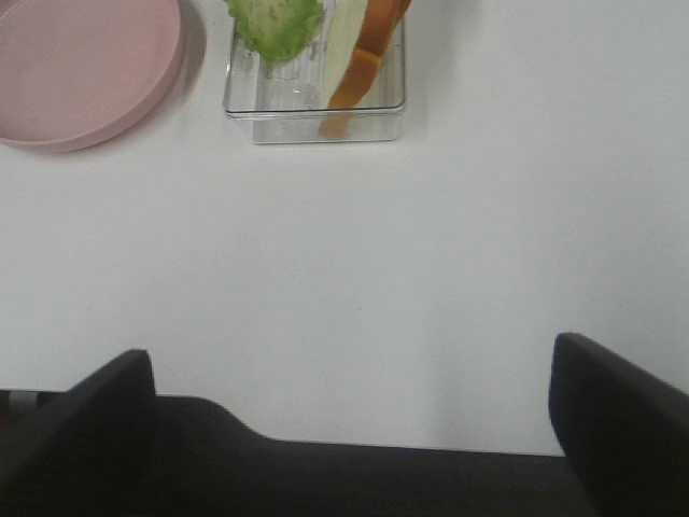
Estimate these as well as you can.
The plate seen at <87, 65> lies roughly 44 cm from the fingertips.
